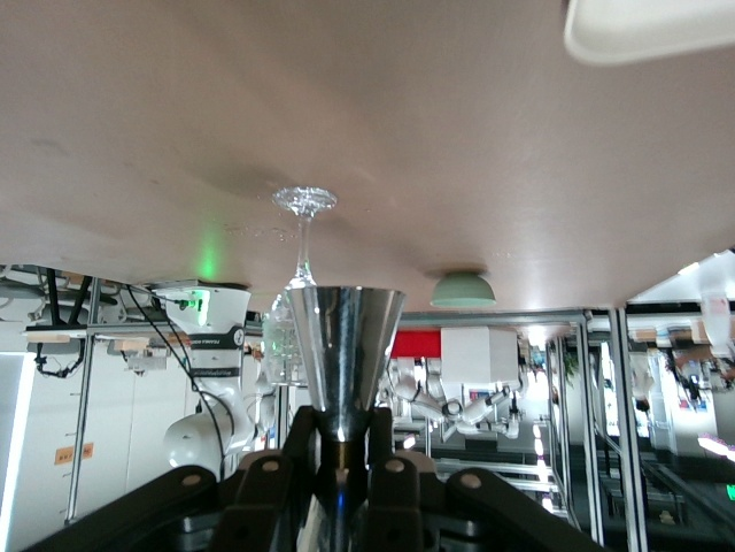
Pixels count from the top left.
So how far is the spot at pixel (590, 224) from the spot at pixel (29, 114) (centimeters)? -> 59.1 centimeters
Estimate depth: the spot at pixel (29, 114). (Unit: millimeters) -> 315 millimeters
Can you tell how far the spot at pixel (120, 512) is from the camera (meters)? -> 0.098 meters
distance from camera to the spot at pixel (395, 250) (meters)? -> 0.716 meters
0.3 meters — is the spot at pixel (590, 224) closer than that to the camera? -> Nope
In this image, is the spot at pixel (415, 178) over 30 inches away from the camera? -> Nope
